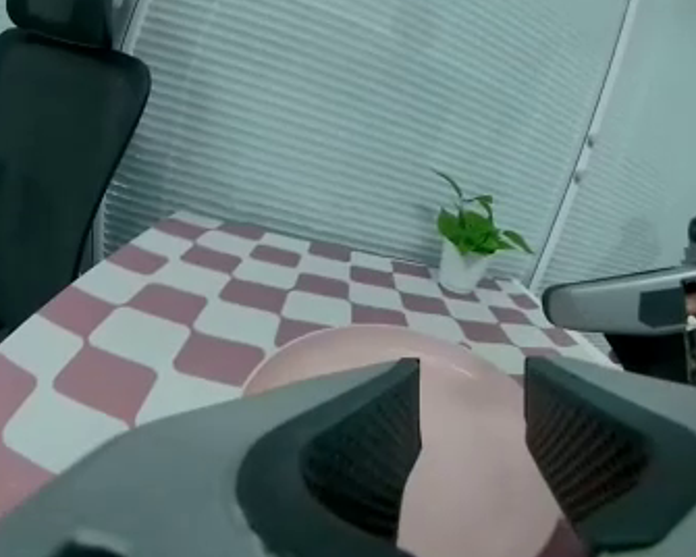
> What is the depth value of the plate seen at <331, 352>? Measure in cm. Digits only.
32.9
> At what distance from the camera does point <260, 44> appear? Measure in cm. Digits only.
54.4
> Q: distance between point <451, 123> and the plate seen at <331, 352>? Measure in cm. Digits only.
55.2
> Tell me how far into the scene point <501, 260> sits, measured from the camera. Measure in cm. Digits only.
76.3
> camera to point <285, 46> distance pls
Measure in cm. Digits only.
54.5
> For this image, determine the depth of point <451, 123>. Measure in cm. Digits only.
61.1
